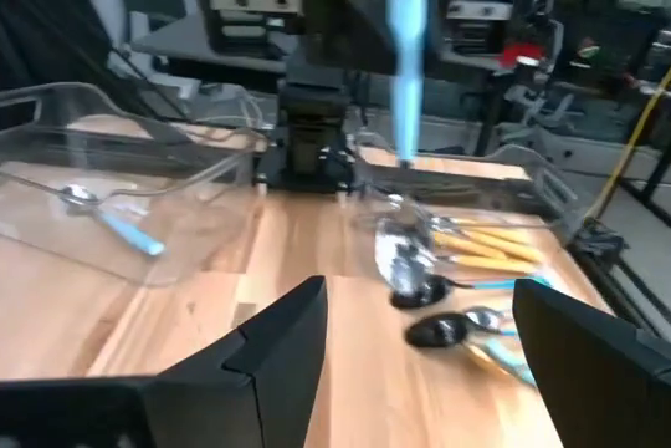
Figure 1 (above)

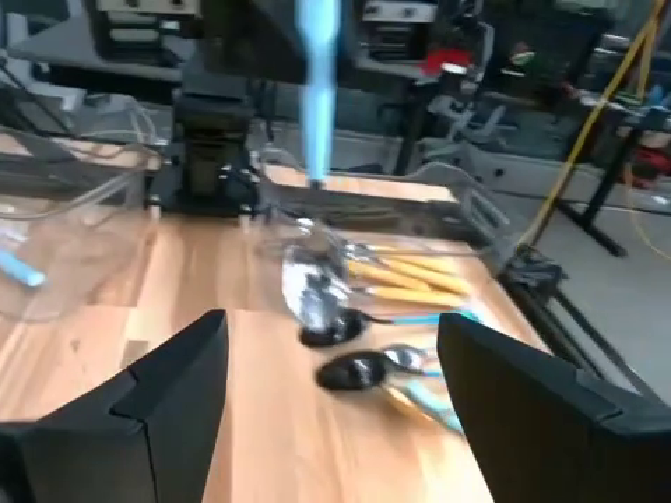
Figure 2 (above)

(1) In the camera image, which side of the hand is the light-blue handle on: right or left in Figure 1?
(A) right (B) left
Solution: (B)
